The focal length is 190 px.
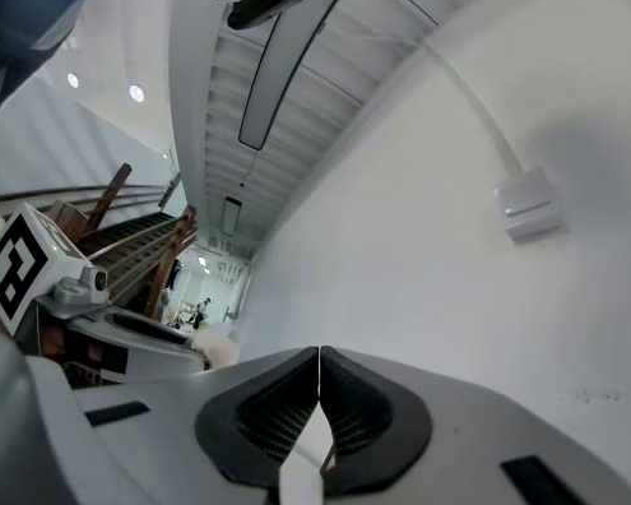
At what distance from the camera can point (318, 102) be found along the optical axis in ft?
3.98

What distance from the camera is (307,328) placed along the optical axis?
28.81 inches

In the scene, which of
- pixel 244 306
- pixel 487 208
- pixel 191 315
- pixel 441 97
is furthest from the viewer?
pixel 191 315

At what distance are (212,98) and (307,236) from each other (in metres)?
1.47

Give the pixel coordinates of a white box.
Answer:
(529, 207)

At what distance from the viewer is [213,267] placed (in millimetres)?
4808

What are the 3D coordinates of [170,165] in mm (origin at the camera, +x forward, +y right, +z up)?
(3879, -3581, 2152)

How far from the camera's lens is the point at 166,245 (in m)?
2.35

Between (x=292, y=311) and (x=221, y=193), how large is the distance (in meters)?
2.42

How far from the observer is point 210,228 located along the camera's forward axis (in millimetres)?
3896

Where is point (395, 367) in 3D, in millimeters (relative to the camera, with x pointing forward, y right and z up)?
(73, 35, -51)

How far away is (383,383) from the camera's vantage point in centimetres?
6.2

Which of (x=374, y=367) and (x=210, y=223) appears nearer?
(x=374, y=367)

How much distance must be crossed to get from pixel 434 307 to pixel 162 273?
3.14m

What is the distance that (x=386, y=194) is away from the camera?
1.860 ft

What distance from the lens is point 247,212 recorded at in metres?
3.03

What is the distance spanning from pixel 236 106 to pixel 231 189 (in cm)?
132.5

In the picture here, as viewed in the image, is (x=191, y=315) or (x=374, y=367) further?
(x=191, y=315)
